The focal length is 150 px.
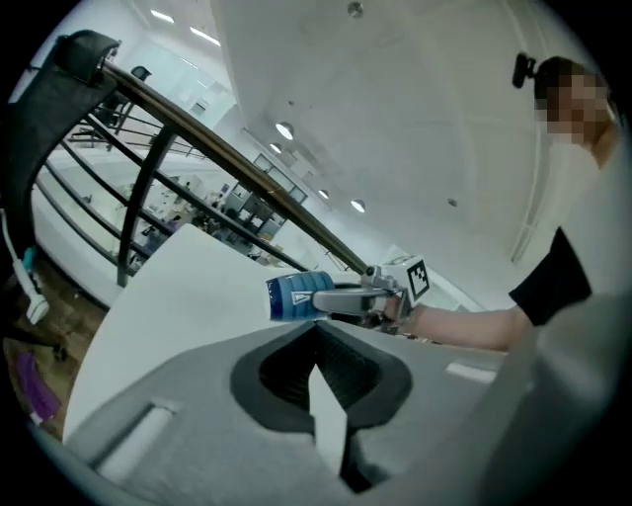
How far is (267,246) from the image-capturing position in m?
0.639

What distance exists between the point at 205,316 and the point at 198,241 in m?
0.233

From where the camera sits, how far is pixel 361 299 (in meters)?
0.193

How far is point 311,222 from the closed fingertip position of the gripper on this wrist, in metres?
0.536

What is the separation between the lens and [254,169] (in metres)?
0.453

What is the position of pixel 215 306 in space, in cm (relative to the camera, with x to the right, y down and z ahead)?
(-20.1, 11.4, 25.5)

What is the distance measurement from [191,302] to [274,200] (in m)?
0.430

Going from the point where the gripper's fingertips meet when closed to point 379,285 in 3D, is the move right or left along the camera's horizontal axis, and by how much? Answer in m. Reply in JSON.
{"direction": "right", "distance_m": 0.097}

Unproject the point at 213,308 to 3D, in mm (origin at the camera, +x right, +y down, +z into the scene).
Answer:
(-202, 116, 249)

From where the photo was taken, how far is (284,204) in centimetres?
54.7

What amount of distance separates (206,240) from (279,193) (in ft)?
0.984

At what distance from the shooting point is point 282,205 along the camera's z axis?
54.8cm

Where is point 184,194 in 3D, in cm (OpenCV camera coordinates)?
(-49.2, -20.9, 42.9)

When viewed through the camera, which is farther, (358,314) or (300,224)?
(300,224)

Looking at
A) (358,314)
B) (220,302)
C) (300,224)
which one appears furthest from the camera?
(300,224)

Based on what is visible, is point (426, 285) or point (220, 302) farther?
point (220, 302)

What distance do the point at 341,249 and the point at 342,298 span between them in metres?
0.570

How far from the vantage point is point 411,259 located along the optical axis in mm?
227

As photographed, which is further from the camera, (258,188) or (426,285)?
(258,188)

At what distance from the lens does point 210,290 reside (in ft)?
0.910

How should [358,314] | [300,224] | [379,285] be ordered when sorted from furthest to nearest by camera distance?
[300,224]
[379,285]
[358,314]

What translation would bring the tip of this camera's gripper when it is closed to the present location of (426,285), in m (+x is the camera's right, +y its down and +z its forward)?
(0.184, 0.008, 0.113)

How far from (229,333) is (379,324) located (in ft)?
0.885

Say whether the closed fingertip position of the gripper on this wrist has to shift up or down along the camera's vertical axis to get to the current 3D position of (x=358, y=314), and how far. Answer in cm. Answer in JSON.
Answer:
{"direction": "down", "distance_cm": 3.8}

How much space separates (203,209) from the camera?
484mm

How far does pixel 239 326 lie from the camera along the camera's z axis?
264 millimetres
